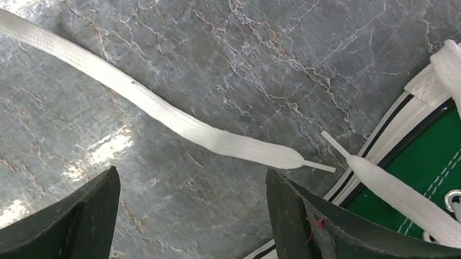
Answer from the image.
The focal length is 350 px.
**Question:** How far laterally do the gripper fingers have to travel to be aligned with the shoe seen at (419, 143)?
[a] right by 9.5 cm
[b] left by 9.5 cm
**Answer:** a

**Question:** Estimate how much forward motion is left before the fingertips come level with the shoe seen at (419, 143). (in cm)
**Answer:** 0.8 cm.

